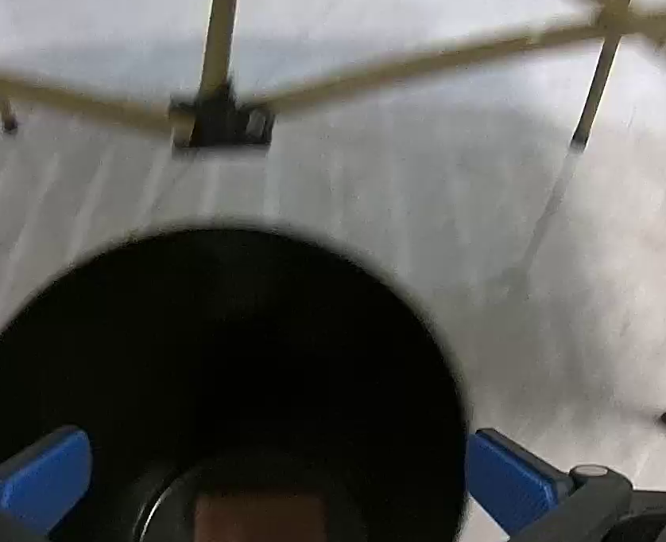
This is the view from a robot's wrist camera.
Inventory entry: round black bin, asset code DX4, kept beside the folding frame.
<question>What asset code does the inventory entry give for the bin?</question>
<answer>DX4</answer>
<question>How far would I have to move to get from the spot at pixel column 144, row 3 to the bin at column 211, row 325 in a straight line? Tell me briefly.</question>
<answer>Approximately 93.0 cm.</answer>
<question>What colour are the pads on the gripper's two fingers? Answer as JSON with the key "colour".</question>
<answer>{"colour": "blue"}</answer>
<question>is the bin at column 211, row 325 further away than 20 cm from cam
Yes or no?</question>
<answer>Yes</answer>
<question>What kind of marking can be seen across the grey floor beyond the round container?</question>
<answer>Pale streaks or stripes</answer>
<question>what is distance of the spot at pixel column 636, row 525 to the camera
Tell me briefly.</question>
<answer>It's roughly 7.5 cm from the lens.</answer>
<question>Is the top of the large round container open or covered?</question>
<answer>Open</answer>
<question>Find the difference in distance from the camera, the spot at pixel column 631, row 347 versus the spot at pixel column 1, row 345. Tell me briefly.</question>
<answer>by 34.3 cm</answer>
